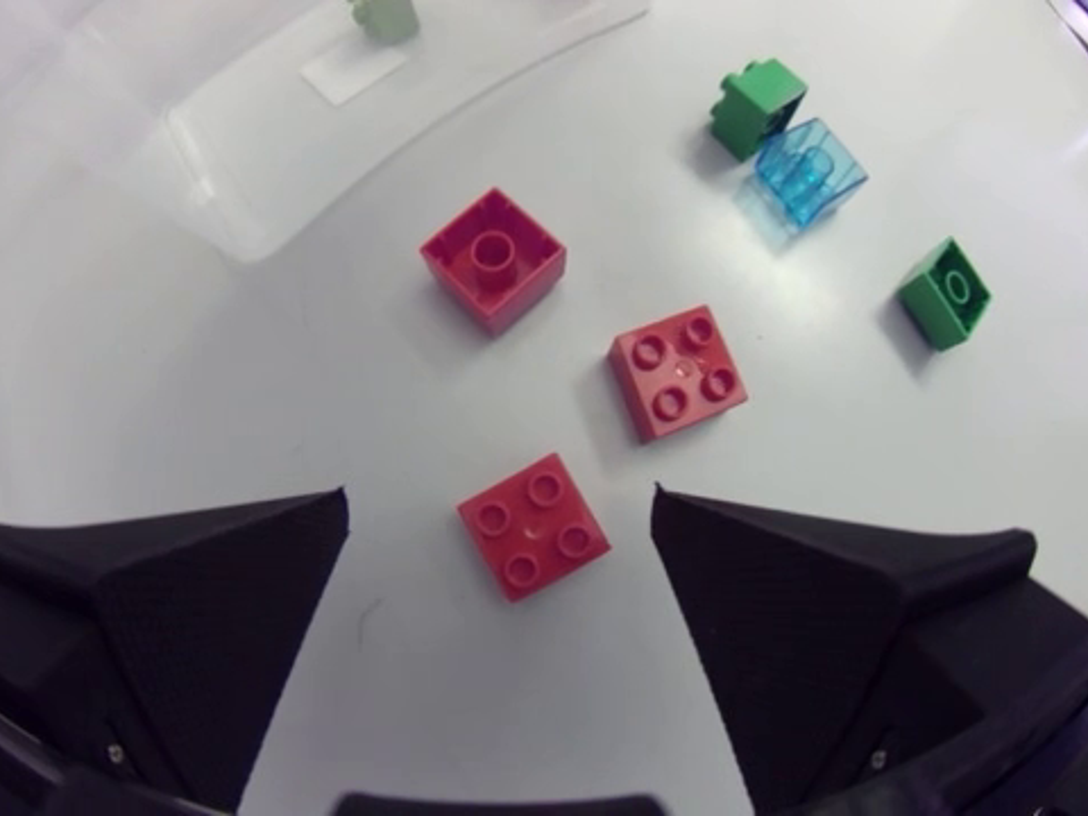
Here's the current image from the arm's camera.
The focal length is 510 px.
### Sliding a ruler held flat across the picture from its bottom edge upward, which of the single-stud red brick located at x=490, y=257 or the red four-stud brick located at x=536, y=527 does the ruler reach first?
The red four-stud brick

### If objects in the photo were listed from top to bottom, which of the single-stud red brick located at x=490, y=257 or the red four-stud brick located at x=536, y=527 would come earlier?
The single-stud red brick

